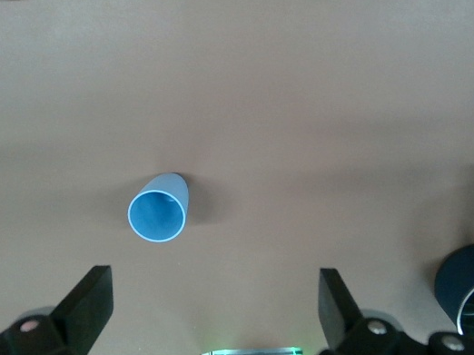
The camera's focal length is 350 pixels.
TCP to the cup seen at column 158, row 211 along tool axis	38 cm
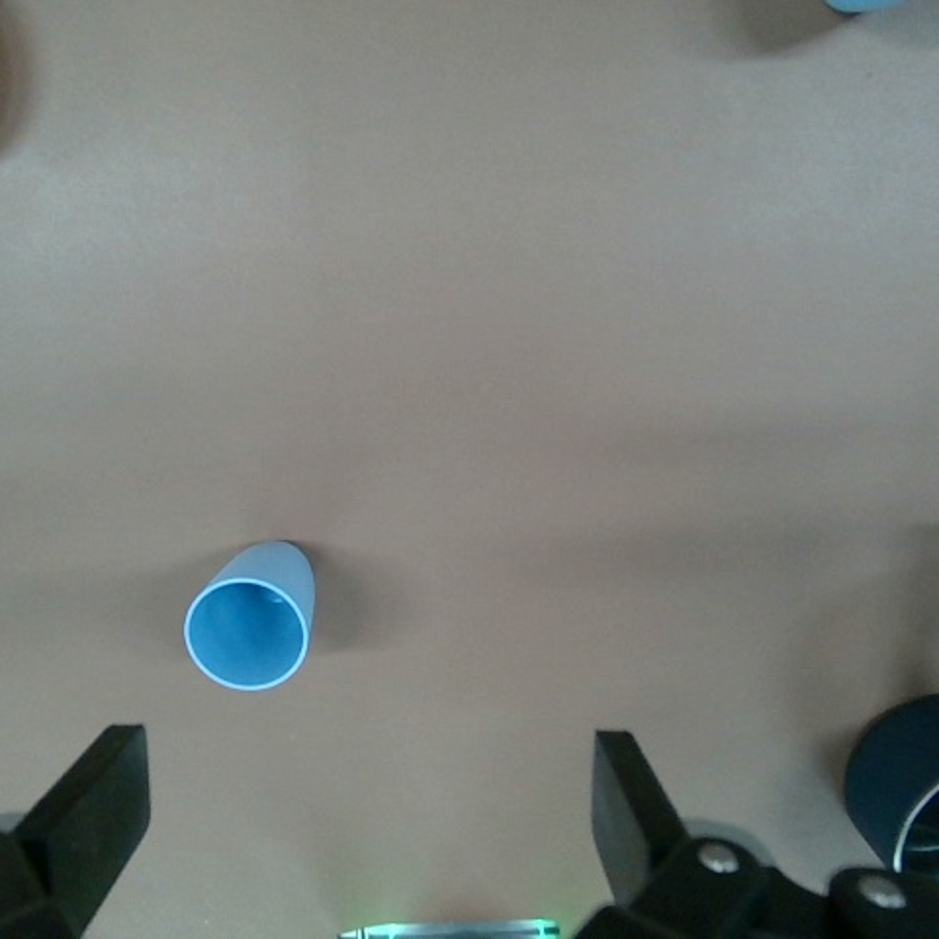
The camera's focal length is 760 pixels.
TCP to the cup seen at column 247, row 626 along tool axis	37 cm
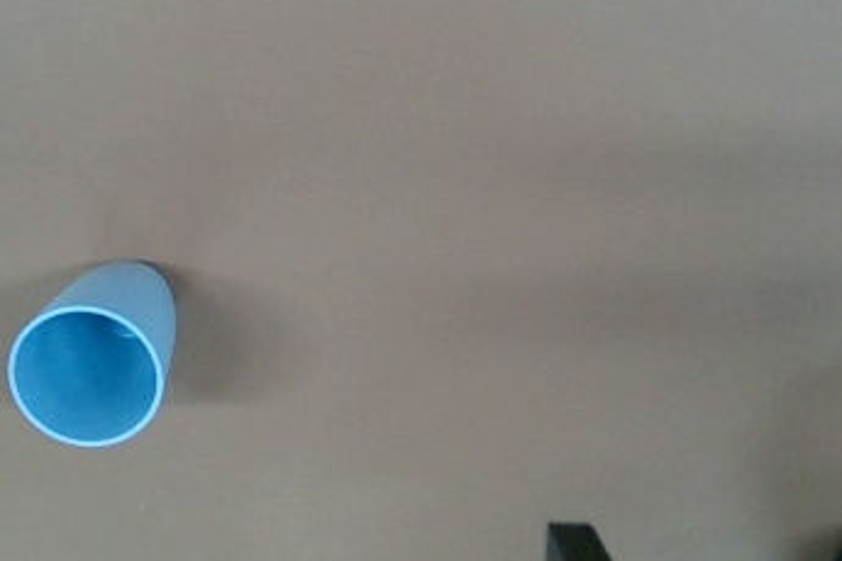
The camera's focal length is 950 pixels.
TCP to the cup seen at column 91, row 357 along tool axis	38 cm
